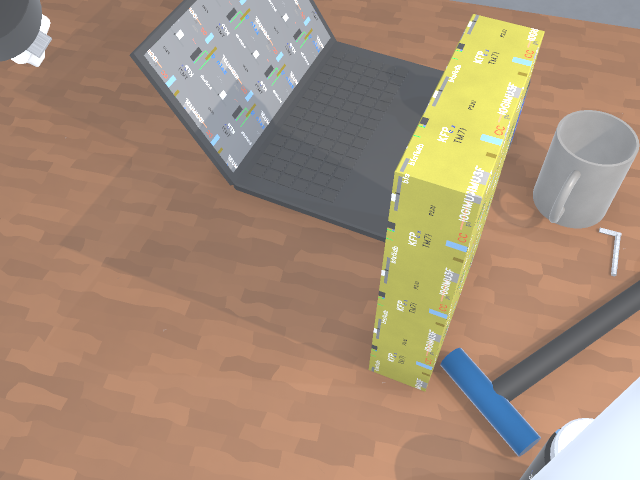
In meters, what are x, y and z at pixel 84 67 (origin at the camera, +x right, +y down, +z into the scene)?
(-0.334, -0.244, 0.967)

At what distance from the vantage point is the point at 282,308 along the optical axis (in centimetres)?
72.7

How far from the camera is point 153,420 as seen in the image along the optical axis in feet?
2.134

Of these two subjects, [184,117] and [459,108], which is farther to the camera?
[184,117]

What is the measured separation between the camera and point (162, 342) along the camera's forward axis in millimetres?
701

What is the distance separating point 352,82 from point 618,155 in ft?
1.161

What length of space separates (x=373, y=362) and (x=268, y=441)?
125mm

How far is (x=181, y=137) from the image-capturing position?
34.74 inches

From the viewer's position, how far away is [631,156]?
0.720 metres

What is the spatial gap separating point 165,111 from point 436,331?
20.33 inches

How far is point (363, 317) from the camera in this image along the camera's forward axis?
2.363ft

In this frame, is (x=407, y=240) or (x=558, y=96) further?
(x=558, y=96)

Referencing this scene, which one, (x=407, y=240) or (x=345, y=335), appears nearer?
(x=407, y=240)

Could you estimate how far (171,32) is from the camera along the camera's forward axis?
2.486 feet

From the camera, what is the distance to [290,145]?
856mm

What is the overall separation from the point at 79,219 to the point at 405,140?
0.408 meters

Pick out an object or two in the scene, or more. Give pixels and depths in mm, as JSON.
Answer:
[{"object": "laptop", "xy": [289, 105], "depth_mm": 902}, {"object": "box", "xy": [447, 194], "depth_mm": 449}]

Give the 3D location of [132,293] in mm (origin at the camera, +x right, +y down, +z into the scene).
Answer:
(-203, 58, 737)
